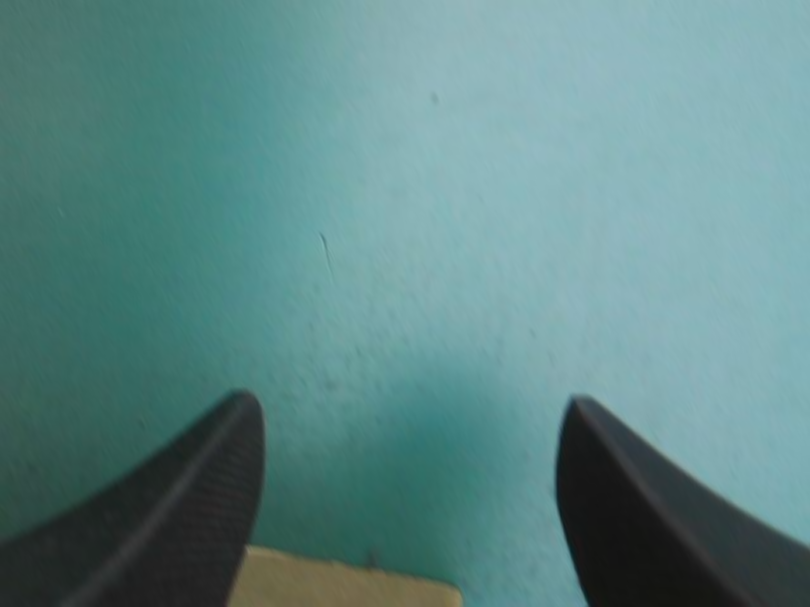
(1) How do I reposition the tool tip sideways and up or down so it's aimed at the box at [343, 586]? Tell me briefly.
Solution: Adjust 27 mm left and 147 mm down.
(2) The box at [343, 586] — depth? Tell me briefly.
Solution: Looks like 270 mm.
